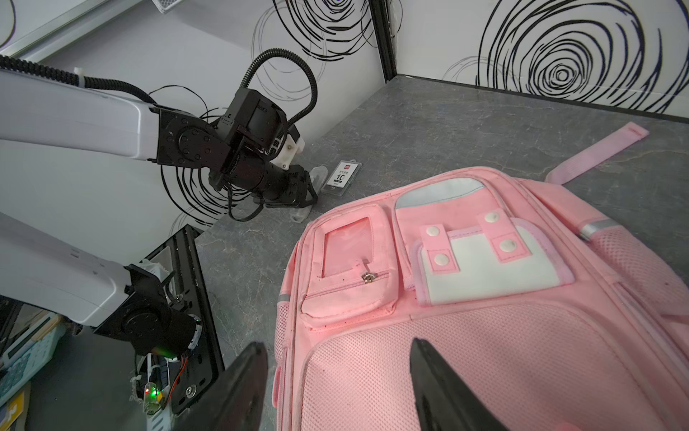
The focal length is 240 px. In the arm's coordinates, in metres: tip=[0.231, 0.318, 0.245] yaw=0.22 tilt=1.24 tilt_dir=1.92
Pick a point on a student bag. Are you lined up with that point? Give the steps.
Student bag: pixel (484, 317)
Going straight down, the gripper lands at: (392, 396)
Gap right in the image ≈ 0.078 m
Gap up in the image ≈ 0.041 m
Image right, in the arm's axes = (cos(yaw), sin(yaw)) = (cos(0.22), sin(0.22)) = (0.976, 0.218)
Image up, in the arm's axes = (-sin(yaw), cos(yaw)) = (-0.218, 0.976)
Move = gap right · image right + gap up · image up = 0.078 · (0.976, 0.218) + 0.041 · (-0.218, 0.976) = (0.067, 0.057) m
New position = tip + move = (0.231, 0.318) + (0.067, 0.057) = (0.298, 0.375) m
Distance to move = √(0.067² + 0.057²) = 0.088 m
Lined up (within 0.02 m)? 0.088 ≥ 0.02, so no
